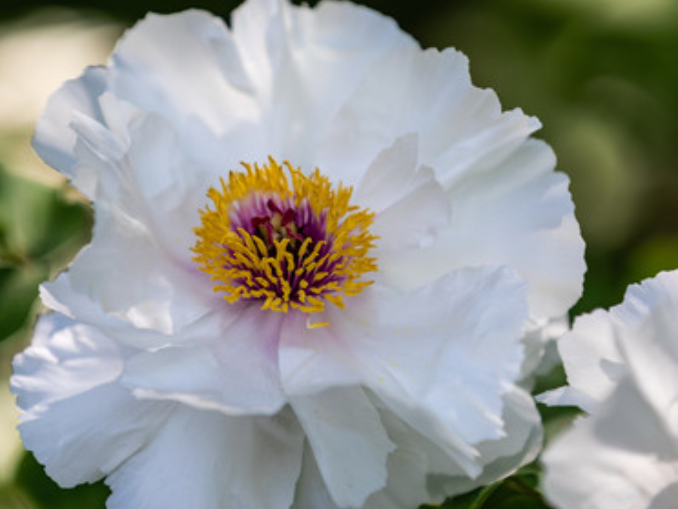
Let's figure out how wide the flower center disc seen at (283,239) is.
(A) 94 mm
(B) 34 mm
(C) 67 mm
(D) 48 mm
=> D
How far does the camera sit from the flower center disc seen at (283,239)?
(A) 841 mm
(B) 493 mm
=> B
